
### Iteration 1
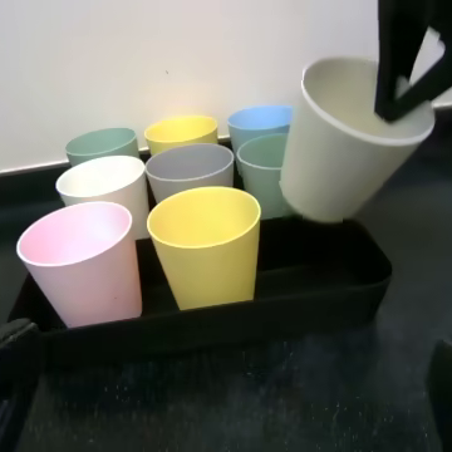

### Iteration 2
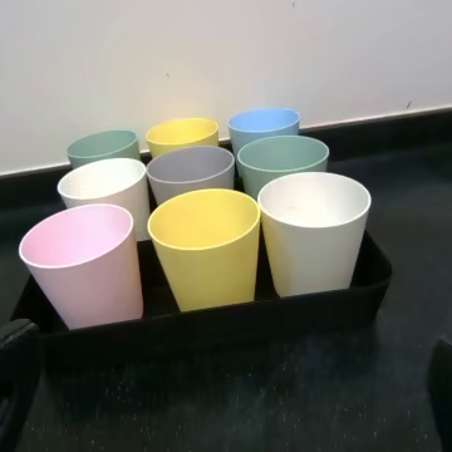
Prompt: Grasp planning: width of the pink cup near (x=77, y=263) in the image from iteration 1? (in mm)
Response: 67mm

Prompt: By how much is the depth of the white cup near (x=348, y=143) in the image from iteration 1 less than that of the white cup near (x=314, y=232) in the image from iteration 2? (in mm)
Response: 35mm

